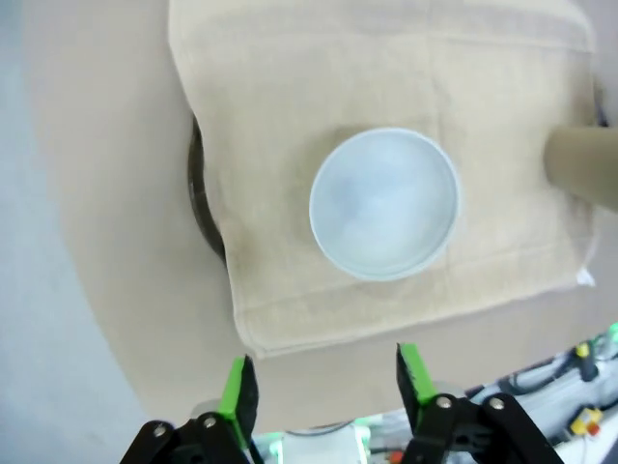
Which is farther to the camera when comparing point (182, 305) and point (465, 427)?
point (182, 305)

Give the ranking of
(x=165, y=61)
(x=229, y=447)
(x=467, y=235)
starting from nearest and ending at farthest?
(x=229, y=447) < (x=165, y=61) < (x=467, y=235)

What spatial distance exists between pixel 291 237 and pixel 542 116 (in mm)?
295

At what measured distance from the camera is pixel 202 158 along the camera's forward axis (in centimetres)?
26.3

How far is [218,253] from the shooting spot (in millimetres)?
296

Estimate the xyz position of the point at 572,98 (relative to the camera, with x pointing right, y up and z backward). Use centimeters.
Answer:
(31.4, 16.5, -29.9)

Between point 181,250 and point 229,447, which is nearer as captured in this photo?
point 229,447

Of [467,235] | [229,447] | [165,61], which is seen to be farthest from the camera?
[467,235]

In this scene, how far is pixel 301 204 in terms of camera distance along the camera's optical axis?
29.0cm

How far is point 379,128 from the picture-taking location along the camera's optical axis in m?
0.28

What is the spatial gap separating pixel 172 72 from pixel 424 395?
0.27 meters

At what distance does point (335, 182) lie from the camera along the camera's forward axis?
26.9cm

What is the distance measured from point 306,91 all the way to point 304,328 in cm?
20.8

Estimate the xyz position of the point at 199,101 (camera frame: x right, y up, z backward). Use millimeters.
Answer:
(-80, 105, -247)

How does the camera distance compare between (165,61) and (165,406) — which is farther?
(165,406)

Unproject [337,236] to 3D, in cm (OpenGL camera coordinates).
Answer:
(2.7, 0.2, -27.8)

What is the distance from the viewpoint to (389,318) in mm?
330

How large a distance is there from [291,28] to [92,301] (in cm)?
29.9

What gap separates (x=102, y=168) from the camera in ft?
0.83

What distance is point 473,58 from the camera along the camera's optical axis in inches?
10.62

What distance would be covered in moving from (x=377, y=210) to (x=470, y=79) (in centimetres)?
15.6

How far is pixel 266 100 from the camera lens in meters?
0.26

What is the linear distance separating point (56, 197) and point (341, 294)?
0.902ft
